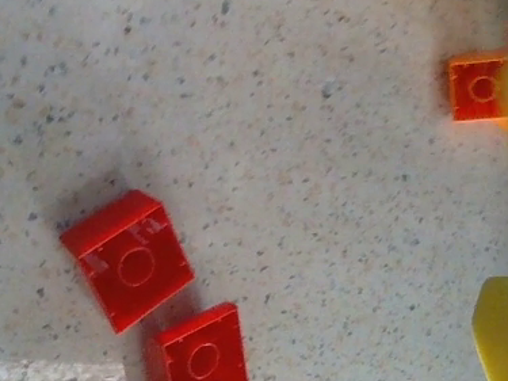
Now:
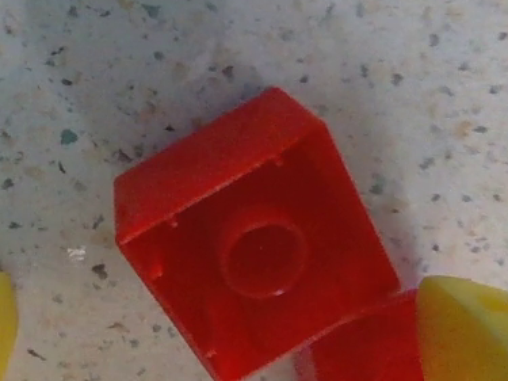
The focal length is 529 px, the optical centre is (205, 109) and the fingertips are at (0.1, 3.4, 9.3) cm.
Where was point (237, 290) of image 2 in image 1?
[125, 282]
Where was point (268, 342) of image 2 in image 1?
[138, 308]
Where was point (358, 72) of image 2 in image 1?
[172, 181]
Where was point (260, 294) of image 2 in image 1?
[135, 284]
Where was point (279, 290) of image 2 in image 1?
[143, 281]
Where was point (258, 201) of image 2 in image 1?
[133, 239]
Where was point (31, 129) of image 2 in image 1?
[14, 213]
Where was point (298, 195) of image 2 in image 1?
[151, 236]
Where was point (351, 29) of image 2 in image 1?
[169, 161]
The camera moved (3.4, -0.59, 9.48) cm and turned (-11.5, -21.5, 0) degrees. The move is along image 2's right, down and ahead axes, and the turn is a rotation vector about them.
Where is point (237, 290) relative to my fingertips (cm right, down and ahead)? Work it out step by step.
Match in image 1: (125, 282)
Lens distortion: small
Without the rotation = (125, 282) rotated by (11.5, 21.5, 0) degrees = (326, 171)
Shift in y = 171 - 290 = -119 px
Pixels from centre = 171 - 109 = 62 px
Depth = (focal length * move down - pixels from centre * move ahead) / shift = (529 * (-0.59) - 62 * 9.48) / (-119) = (-312.11 - 587.76) / (-119) = -899.87 / (-119) = 7.6 cm
Right of the camera = (x - centre x) * depth / focal length = (237 - 205) * 7.6 / 529 = 0.5 cm
Down from the camera = (y - centre y) * depth / focal length = (290 - 109) * 7.6 / 529 = 2.6 cm
Offset = (right, down, depth) - fingertips = (0.5, 2.6, 7.6) - (0.1, 3.4, 9.3) = (0.4, -0.8, -1.7) cm
Between the fingers? maybe
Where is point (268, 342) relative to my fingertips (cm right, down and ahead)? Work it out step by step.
Match in image 1: (138, 308)
Lens distortion: small
Without the rotation = (138, 308) rotated by (11.5, 21.5, 0) degrees = (339, 196)
Shift in y = 196 - 342 = -146 px
Pixels from centre = 196 - 109 = 87 px
Depth = (focal length * move down - pixels from centre * move ahead) / shift = (529 * (-0.59) - 87 * 9.48) / (-146) = (-312.11 - 824.76) / (-146) = -1136.87 / (-146) = 7.8 cm
Right of the camera = (x - centre x) * depth / focal length = (268 - 205) * 7.8 / 529 = 0.9 cm
Down from the camera = (y - centre y) * depth / focal length = (342 - 109) * 7.8 / 529 = 3.4 cm
Offset = (right, down, depth) - fingertips = (0.9, 3.4, 7.8) - (0.1, 3.4, 9.3) = (0.8, 0.0, -1.5) cm
Between the fingers? yes
